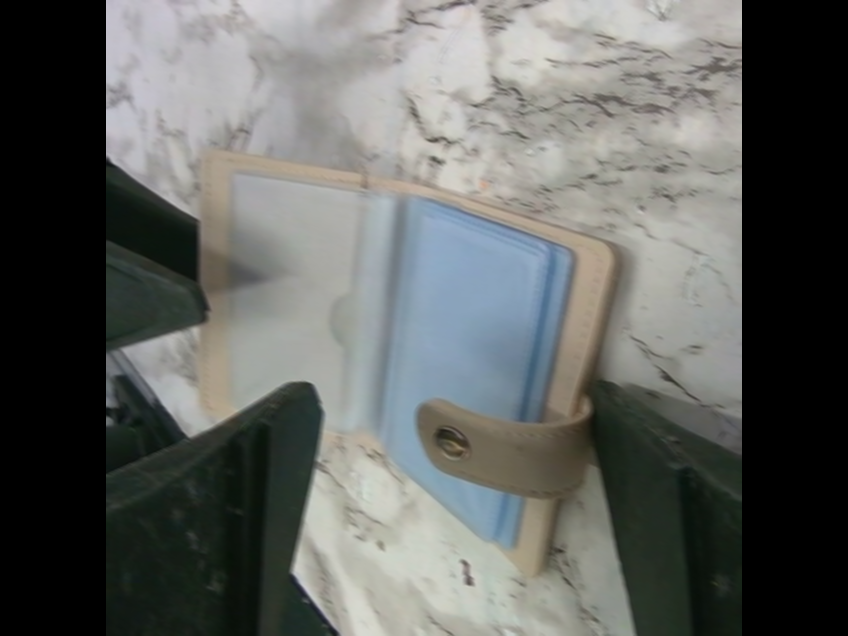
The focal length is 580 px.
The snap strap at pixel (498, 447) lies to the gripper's right.
